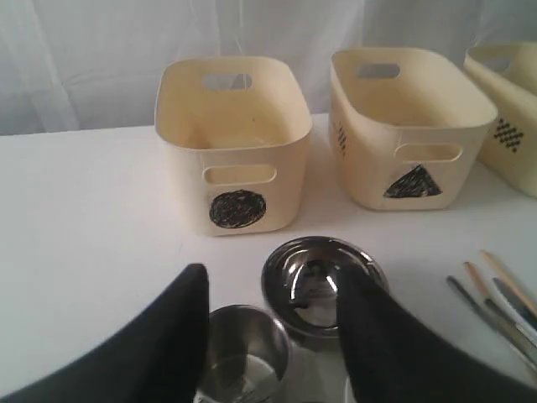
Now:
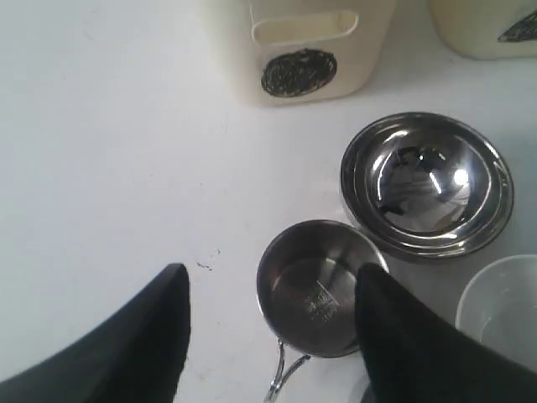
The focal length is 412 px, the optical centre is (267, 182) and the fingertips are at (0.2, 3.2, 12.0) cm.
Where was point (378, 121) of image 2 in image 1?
[291, 241]
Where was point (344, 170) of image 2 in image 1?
[264, 274]
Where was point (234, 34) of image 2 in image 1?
[189, 175]
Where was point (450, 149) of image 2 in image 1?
[340, 260]
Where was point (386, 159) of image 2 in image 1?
[298, 270]
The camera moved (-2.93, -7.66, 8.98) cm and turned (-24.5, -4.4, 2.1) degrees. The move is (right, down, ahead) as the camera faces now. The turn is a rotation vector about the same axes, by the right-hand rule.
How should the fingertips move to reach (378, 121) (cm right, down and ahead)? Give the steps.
Match in image 1: (291, 241)
Lens distortion: small
Without the rotation = (291, 241) rotated by (24.5, 4.4, -2.1) degrees = (324, 59)
Parallax in y = 59 - 121 = -62 px
Pixels from centre = 59 - 182 = -123 px
Depth = (focal length * move down - pixels from centre * move ahead) / parallax = (412 * (-7.66) - (-123) * 8.98) / (-62) = (-3155.92 - (-1104.54)) / (-62) = -2051.38 / (-62) = 33.1 cm
Right of the camera = (x - centre x) * depth / focal length = (378 - 267) * 33.1 / 412 = 8.9 cm
Down from the camera = (y - centre y) * depth / focal length = (121 - 182) * 33.1 / 412 = -4.9 cm
From the fingertips = (right, down, depth) - fingertips = (8.9, -4.9, 33.1) - (0.2, 3.2, 12.0) = (8.7, -8.1, 21.1) cm
Would the fingertips close on that exact spot? no
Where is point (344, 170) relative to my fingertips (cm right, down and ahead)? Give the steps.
Match in image 1: (264, 274)
Lens distortion: small
Without the rotation = (264, 274) rotated by (24.5, 4.4, -2.1) degrees = (296, 94)
Parallax in y = 94 - 170 = -76 px
Pixels from centre = 94 - 182 = -88 px
Depth = (focal length * move down - pixels from centre * move ahead) / parallax = (412 * (-7.66) - (-88) * 8.98) / (-76) = (-3155.92 - (-790.24)) / (-76) = -2365.68 / (-76) = 31.1 cm
Right of the camera = (x - centre x) * depth / focal length = (344 - 267) * 31.1 / 412 = 5.8 cm
Down from the camera = (y - centre y) * depth / focal length = (170 - 182) * 31.1 / 412 = -0.9 cm
From the fingertips = (right, down, depth) - fingertips = (5.8, -0.9, 31.1) - (0.2, 3.2, 12.0) = (5.6, -4.1, 19.1) cm
Would the fingertips close on that exact spot? no
